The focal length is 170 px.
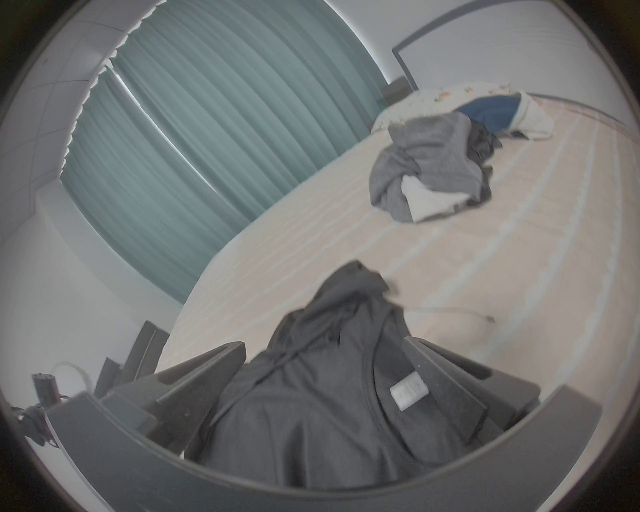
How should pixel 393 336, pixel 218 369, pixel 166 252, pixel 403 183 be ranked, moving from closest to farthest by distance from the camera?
pixel 218 369 → pixel 393 336 → pixel 403 183 → pixel 166 252

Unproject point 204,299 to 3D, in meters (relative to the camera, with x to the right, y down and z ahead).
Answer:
(-0.522, 0.195, 0.687)

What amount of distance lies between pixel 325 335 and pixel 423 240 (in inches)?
7.49

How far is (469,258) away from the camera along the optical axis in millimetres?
166

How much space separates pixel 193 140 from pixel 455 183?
1.678 metres

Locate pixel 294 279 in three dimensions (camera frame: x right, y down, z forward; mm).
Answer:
(-52, 49, 362)

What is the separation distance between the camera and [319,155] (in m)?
1.278

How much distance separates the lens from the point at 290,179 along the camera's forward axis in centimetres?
135.7

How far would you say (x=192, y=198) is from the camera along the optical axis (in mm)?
1282

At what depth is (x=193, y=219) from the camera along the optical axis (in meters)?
1.390

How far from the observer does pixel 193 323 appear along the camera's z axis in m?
0.577

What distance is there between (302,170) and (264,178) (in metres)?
0.323

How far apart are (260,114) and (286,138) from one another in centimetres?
27.8

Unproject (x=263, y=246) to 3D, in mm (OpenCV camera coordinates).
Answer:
(-213, -36, 637)

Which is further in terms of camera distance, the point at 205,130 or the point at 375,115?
the point at 375,115

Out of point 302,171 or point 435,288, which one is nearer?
point 435,288

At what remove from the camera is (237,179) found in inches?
50.54

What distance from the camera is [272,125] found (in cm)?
109.1

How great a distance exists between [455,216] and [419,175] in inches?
3.40

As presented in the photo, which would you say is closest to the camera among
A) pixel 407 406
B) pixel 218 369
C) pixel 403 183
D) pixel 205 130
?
pixel 218 369

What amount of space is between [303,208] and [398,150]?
0.432 m

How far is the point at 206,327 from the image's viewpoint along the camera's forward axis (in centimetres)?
47.7

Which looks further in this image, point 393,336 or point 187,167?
point 187,167
